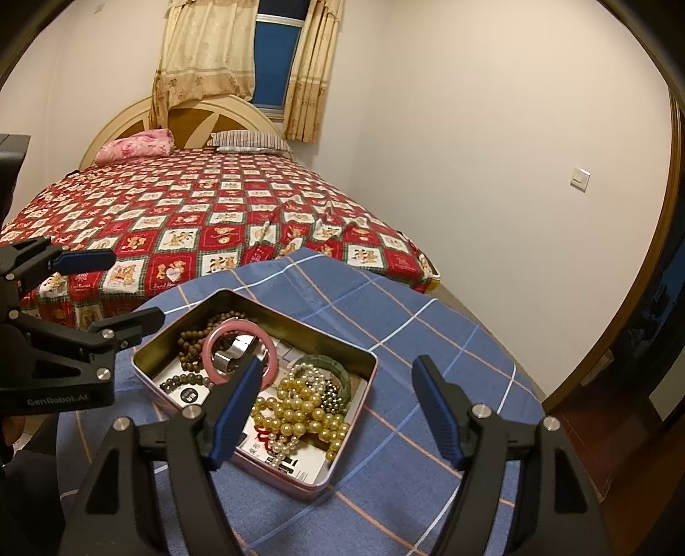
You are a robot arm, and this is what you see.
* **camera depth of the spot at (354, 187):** 94 in
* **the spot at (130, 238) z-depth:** 16 in
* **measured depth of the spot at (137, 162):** 47 in
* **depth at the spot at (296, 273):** 16 in
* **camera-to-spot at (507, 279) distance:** 45 in
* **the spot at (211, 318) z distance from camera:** 11 in
